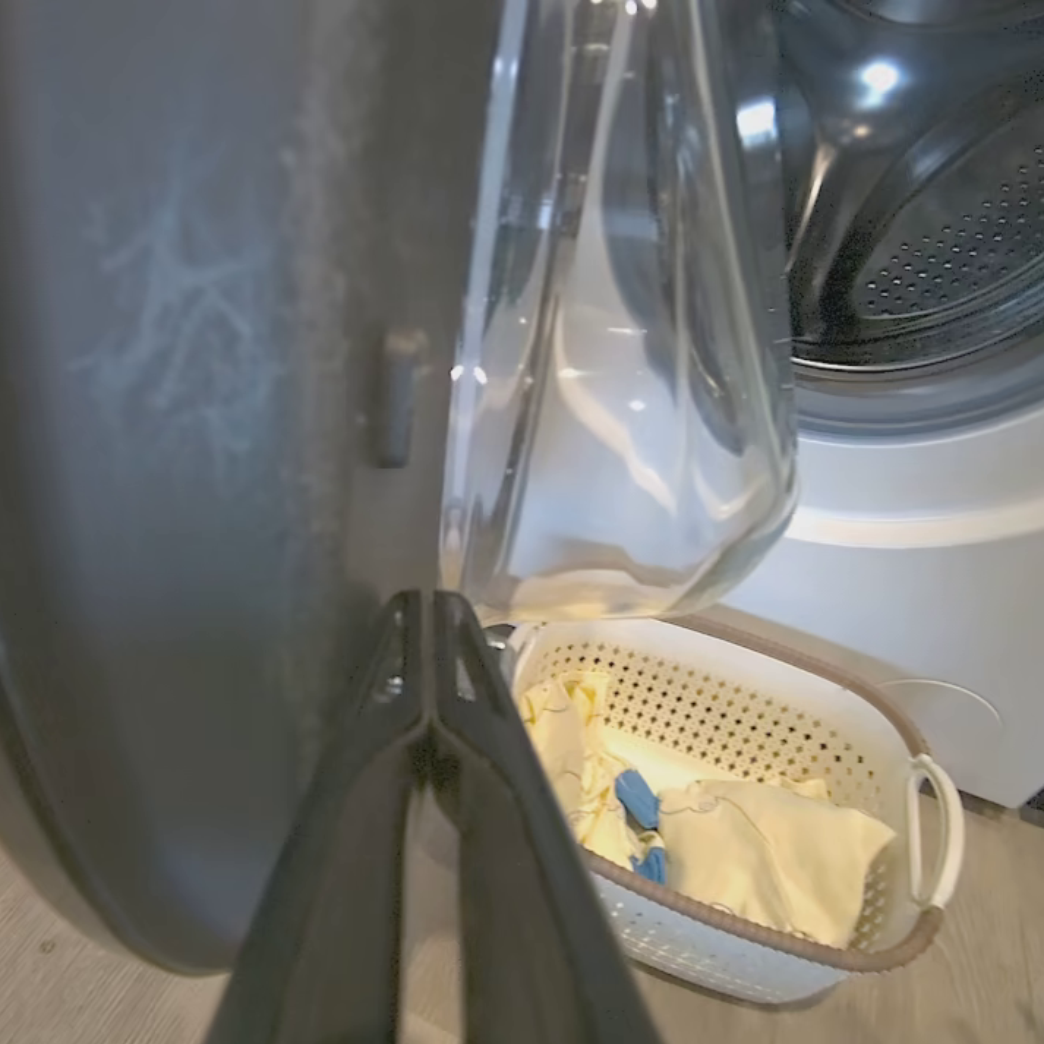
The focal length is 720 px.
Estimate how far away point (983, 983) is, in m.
0.509
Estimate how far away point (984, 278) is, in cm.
39.8
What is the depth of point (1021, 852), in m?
0.588
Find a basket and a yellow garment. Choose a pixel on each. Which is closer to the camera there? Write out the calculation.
Basket: at (725, 707), depth: about 58.6 cm
Yellow garment: at (770, 851), depth: about 48.1 cm
Comparison: 48.1 < 58.6
Closer to the camera: yellow garment
